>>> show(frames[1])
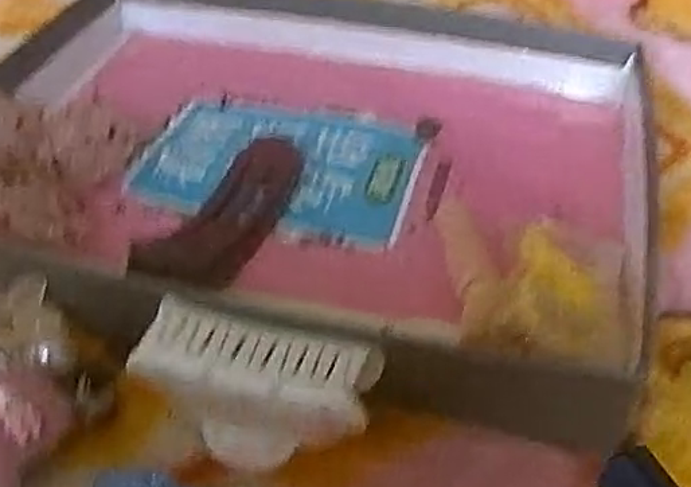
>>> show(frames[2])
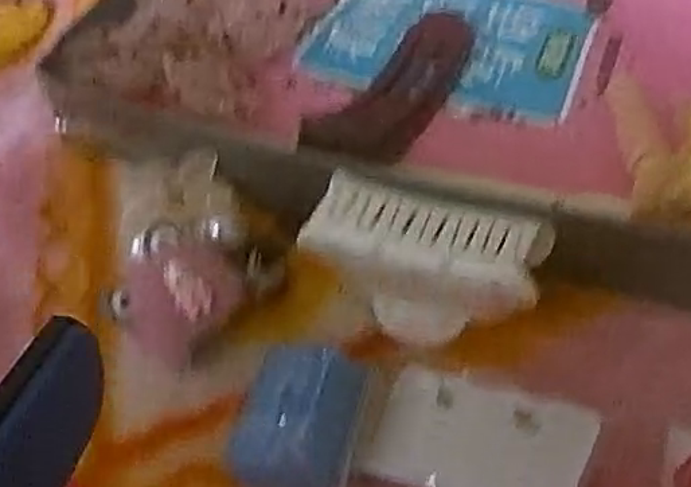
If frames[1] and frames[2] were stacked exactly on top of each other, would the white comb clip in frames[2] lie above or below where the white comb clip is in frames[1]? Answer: above
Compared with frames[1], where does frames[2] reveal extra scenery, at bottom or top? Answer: bottom
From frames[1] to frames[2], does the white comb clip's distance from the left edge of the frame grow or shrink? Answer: grow
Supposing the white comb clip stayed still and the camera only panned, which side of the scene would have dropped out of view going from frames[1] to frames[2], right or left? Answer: right
